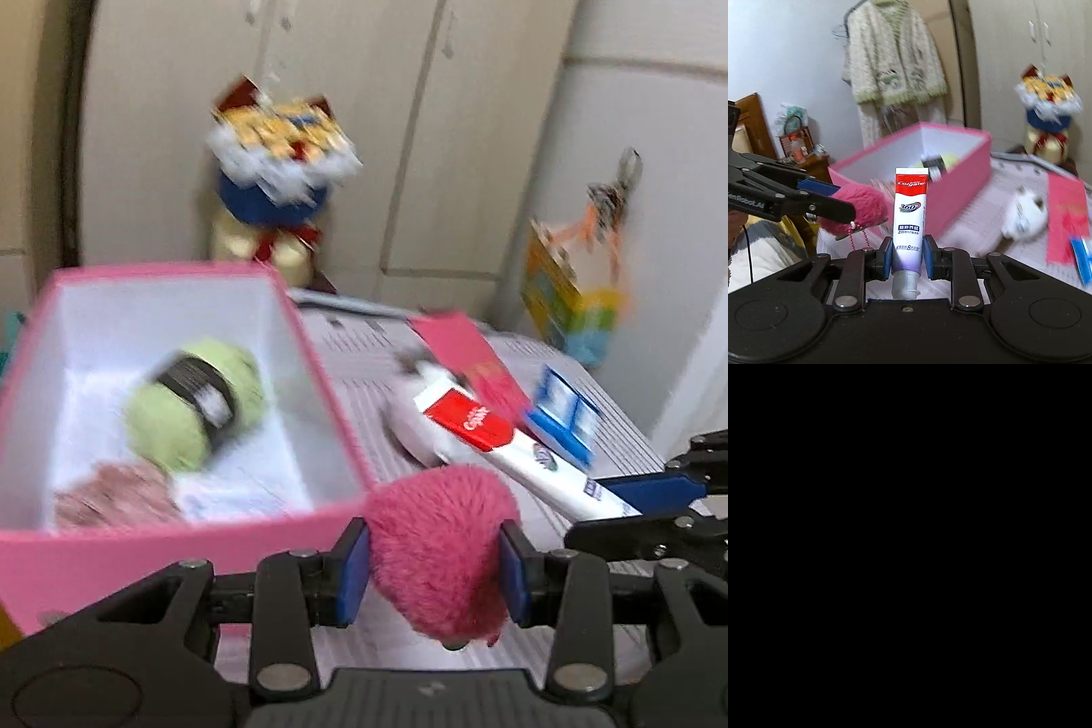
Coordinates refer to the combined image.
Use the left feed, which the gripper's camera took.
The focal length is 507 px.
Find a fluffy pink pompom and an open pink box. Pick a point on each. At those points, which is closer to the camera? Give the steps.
Fluffy pink pompom: at (440, 548), depth ≈ 14.6 cm
Open pink box: at (152, 548), depth ≈ 18.8 cm
Depths: 14.6 < 18.8
Closer: fluffy pink pompom
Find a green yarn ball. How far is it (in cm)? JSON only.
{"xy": [183, 412], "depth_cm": 31.4}
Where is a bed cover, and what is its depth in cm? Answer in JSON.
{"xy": [370, 402], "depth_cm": 48.4}
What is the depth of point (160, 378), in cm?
32.1
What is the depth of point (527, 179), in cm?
118.9
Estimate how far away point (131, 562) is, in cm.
18.8
